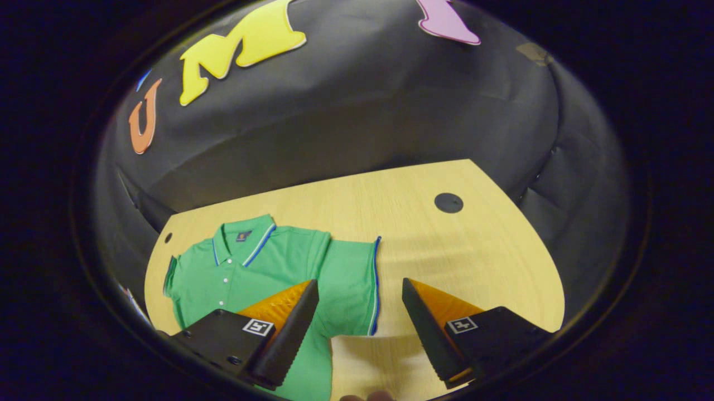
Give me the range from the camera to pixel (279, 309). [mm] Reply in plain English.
Looking through the camera, pixel (279, 309) is about 87 millimeters away.
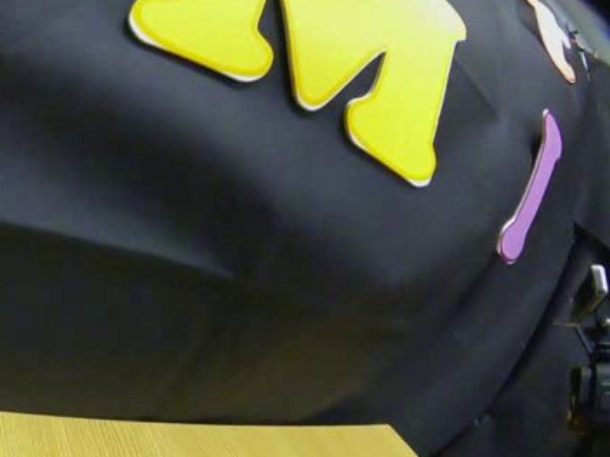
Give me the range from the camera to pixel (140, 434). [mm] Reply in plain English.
Looking through the camera, pixel (140, 434) is about 347 millimeters away.
